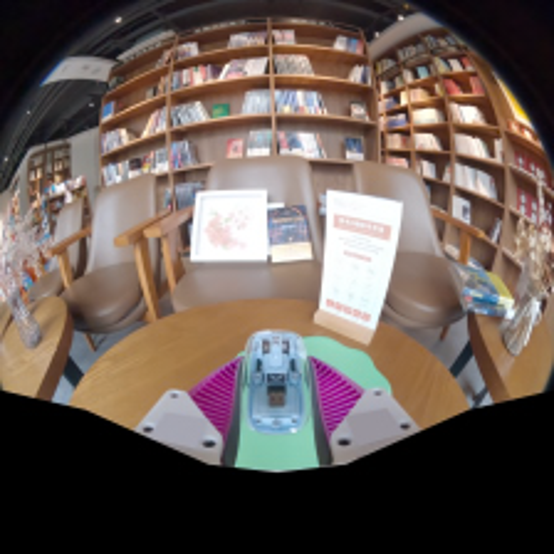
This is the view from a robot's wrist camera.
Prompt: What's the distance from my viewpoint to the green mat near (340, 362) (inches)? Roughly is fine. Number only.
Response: 11

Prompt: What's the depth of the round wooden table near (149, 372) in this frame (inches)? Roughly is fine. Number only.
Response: 10

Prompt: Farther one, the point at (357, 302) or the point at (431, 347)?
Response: point at (431, 347)

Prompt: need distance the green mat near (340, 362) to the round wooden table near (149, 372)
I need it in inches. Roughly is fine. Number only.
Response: 11

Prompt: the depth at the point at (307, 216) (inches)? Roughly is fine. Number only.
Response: 34

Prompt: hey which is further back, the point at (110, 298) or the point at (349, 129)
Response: point at (349, 129)

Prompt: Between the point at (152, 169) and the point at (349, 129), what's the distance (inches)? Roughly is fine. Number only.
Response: 74

